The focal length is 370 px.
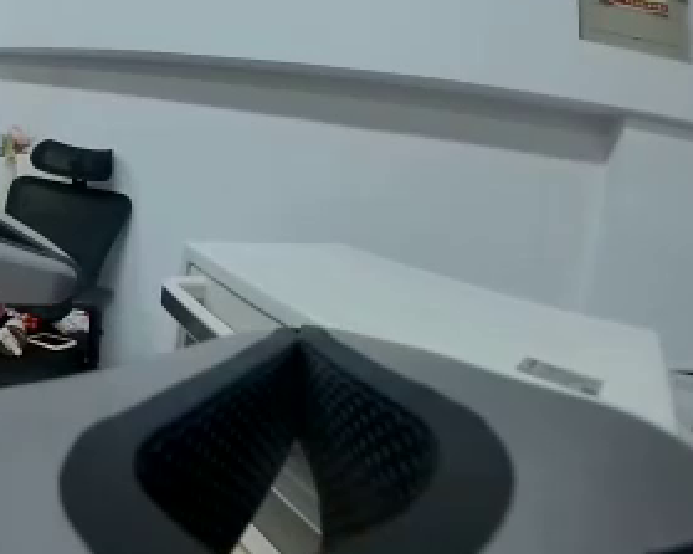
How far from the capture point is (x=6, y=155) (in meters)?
1.15

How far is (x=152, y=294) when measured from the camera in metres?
1.48

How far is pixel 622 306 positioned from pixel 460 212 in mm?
622

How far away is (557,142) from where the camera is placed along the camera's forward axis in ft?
3.70

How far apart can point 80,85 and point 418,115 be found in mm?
1531

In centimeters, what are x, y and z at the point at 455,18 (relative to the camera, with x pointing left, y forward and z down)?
(-36.9, 95.5, -76.6)

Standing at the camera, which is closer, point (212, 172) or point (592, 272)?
point (592, 272)

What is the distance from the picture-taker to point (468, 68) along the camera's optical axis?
988 mm

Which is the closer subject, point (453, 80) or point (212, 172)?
point (453, 80)

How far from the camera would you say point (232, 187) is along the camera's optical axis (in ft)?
4.33

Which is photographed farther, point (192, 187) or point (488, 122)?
point (192, 187)

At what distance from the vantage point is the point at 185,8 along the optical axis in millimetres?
1058

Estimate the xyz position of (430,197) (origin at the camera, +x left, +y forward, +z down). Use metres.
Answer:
(-0.286, 1.233, -0.254)

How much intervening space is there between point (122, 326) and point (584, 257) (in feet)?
6.01

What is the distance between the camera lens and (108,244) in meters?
1.33

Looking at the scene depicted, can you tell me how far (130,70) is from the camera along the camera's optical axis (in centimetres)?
126.5

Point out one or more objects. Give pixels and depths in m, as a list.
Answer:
- oven (416,319): 0.299 m

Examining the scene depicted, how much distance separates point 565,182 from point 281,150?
3.235 feet
